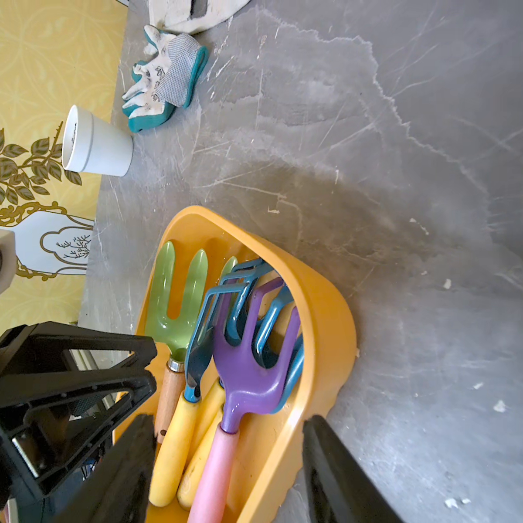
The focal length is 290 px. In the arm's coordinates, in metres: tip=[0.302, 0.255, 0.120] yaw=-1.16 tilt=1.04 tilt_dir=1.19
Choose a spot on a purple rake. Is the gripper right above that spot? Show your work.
Purple rake: pixel (248, 376)
Spot straight below the gripper: (318, 404)
Error right in the picture: about -0.072 m
Error up in the picture: about 0.000 m
Picture right, in the arm's axes = (cos(yaw), sin(yaw)) = (cos(-1.16), sin(-1.16)) = (0.399, -0.917)
Picture up, in the arm's axes = (-sin(yaw), cos(yaw)) = (0.917, 0.399)
Move = error right * picture right + error up * picture up = -0.072 * (0.399, -0.917) + 0.000 * (0.917, 0.399) = (-0.029, 0.066) m
Goal = tip + move = (0.302, 0.255) + (-0.029, 0.066) = (0.273, 0.321) m
Length of the move = sqrt((-0.029)^2 + 0.066^2) = 0.072 m
Lined up (within 0.02 m)? 0.072 >= 0.02, so no
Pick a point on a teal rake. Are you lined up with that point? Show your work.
Teal rake: pixel (237, 307)
Spot straight below the gripper: (318, 404)
Error right in the picture: about -0.082 m
Error up in the picture: about 0.044 m
Picture right, in the arm's axes = (cos(yaw), sin(yaw)) = (cos(-1.16), sin(-1.16)) = (0.399, -0.917)
Picture up, in the arm's axes = (-sin(yaw), cos(yaw)) = (0.917, 0.399)
Move = error right * picture right + error up * picture up = -0.082 * (0.399, -0.917) + 0.044 * (0.917, 0.399) = (0.008, 0.093) m
Goal = tip + move = (0.302, 0.255) + (0.008, 0.093) = (0.310, 0.348) m
Length of the move = sqrt(0.008^2 + 0.093^2) = 0.093 m
Lined up (within 0.02 m)? 0.093 >= 0.02, so no
